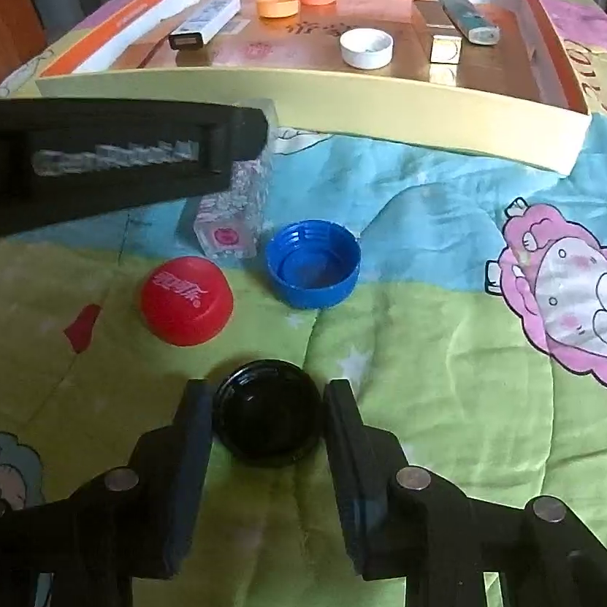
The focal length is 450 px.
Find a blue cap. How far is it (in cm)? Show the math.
Location: (314, 259)
Edge pixels: (266, 264), (359, 264)
Span in the image = 359 − 266 = 93 px
Actual span ≈ 3.0 cm
Distance from the camera = focal length × actual span / span in the image = 450 × 3.0 / 93 = 14.5 cm
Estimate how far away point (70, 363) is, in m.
0.147
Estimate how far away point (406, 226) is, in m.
0.161
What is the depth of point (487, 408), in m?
0.117
